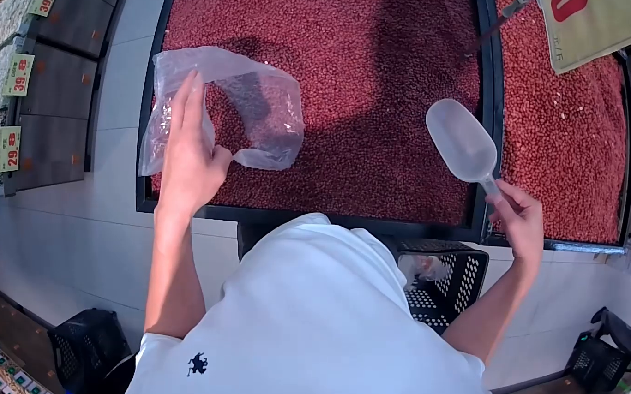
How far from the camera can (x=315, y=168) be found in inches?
20.91

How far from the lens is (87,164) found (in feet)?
5.484

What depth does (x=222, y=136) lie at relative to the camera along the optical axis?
0.509 meters

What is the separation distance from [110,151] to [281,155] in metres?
1.844

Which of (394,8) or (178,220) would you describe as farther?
(394,8)

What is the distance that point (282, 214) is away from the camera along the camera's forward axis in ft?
1.921

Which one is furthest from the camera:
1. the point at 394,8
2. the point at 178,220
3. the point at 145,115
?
the point at 145,115

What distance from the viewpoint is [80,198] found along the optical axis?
1.708 meters

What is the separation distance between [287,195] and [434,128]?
31.8cm

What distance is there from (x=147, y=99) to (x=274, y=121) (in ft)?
1.119

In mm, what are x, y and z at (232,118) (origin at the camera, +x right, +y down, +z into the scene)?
(-153, -149, 502)

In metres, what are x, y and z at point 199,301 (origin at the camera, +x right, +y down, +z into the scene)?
(-0.168, 0.147, 0.362)

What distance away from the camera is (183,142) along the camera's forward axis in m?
0.283

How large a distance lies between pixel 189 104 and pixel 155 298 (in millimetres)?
252

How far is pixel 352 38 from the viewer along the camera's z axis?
1.416 ft

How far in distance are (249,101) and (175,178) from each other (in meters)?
0.248

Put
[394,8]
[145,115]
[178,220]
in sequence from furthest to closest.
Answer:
[145,115] → [394,8] → [178,220]

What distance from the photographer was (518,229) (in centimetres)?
34.5

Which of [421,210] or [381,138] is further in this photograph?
[421,210]

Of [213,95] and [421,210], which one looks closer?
[213,95]

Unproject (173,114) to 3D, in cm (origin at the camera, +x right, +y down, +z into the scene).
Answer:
(-16.4, -10.0, 29.1)

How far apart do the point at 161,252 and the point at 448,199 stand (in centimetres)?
56.3

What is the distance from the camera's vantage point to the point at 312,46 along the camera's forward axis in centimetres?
43.0
